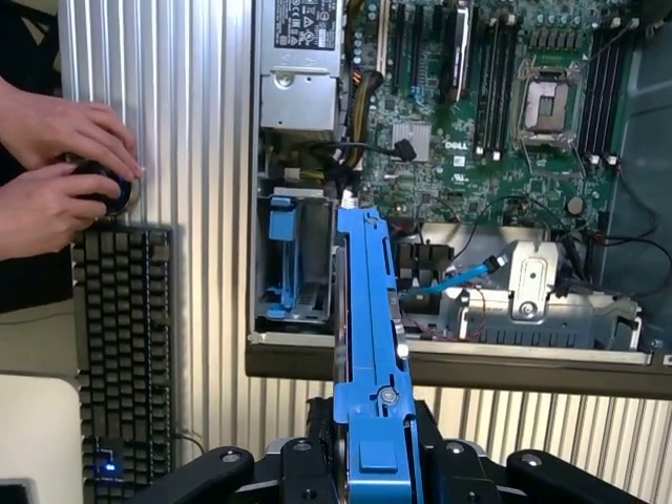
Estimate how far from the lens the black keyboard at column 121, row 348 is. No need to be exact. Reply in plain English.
The black keyboard at column 121, row 348 sits about 53 cm away.
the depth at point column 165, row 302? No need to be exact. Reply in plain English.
I'd say 52 cm.
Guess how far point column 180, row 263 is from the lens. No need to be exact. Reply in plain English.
Point column 180, row 263 sits about 55 cm away.
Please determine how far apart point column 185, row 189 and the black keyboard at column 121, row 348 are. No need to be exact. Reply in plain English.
About 22 cm.
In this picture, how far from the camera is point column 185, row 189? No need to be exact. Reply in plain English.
Somewhere near 53 cm.
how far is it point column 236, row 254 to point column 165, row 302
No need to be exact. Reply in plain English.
My estimate is 11 cm.
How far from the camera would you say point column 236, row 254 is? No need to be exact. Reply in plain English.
Maybe 54 cm.
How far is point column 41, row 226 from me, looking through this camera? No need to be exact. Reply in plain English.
I'd say 44 cm.
